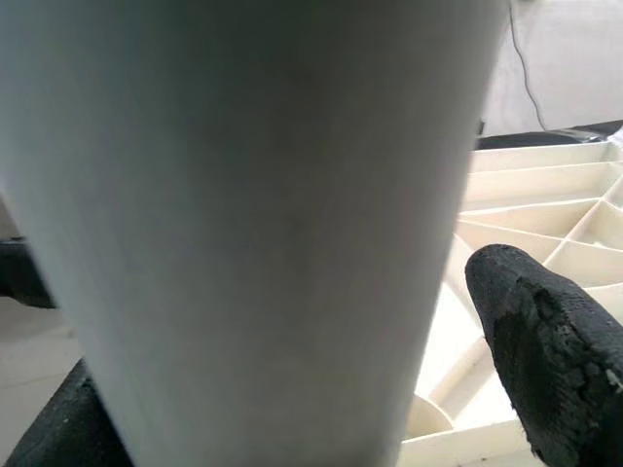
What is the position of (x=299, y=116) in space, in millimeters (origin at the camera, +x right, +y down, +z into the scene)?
(-2, -12, 42)

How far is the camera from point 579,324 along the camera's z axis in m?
0.061

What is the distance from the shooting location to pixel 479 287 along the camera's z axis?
0.087m

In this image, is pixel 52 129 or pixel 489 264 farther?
pixel 489 264

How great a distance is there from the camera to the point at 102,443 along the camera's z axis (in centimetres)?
6.2

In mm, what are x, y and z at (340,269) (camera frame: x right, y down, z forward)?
(3, 5, 50)

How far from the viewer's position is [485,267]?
8.7 cm

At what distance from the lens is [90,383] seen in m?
0.066

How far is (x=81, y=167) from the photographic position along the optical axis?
4.6cm

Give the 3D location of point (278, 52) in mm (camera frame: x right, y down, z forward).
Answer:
(-4, -18, 40)

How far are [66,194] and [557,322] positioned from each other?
0.241 ft

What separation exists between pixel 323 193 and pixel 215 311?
2.3cm

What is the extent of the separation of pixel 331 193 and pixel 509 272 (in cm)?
5.2

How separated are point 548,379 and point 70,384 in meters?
0.079

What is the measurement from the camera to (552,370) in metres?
0.062

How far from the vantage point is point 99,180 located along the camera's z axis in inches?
1.81

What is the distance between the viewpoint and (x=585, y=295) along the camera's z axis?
0.067m

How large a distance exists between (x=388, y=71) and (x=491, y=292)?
5.8cm

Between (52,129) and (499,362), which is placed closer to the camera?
(52,129)

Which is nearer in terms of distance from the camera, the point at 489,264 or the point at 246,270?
the point at 246,270
